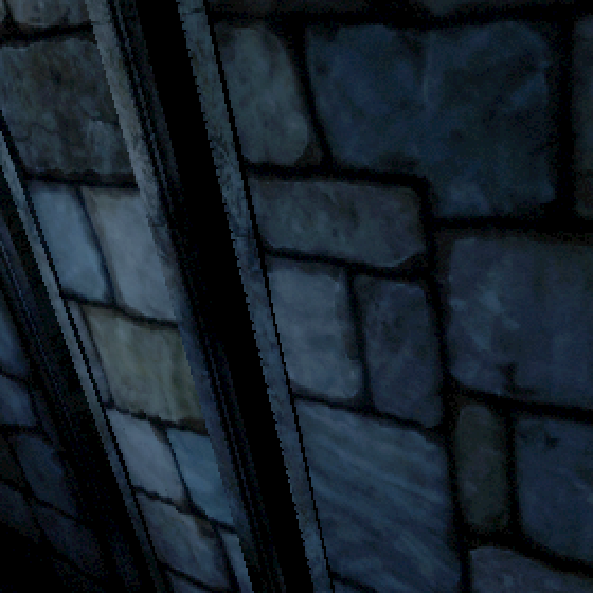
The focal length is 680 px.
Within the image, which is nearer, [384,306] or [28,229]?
[384,306]

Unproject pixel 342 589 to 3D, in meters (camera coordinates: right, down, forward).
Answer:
(0.15, 0.96, 2.39)

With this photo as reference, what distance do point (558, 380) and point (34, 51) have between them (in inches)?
63.9

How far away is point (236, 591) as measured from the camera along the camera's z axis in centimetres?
286

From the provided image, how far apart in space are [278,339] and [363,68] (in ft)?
2.70

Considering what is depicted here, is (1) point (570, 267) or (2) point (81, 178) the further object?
(2) point (81, 178)

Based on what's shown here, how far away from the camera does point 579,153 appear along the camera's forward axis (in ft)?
3.98

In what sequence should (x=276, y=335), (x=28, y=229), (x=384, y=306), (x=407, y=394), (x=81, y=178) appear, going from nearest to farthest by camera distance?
(x=384, y=306) → (x=407, y=394) → (x=276, y=335) → (x=81, y=178) → (x=28, y=229)

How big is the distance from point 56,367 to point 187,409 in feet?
2.51

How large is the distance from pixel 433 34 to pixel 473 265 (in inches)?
19.3

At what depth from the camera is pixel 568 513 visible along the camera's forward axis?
1.66 metres

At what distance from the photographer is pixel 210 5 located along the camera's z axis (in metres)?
1.46

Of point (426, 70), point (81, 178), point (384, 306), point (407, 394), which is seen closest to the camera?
point (426, 70)

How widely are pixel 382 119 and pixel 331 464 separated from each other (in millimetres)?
1107

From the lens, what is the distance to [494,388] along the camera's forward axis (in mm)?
1591

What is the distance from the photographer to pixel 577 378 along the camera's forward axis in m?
1.46

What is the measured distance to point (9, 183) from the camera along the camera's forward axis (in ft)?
7.37

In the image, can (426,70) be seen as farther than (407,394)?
No

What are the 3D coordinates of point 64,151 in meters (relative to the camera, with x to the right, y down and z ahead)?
(-0.71, -0.45, 2.02)

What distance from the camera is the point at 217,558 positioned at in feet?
9.18

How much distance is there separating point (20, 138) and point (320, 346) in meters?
1.17

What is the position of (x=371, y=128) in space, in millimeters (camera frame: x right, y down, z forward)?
(159, -361, 1408)

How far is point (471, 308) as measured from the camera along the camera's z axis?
1509mm
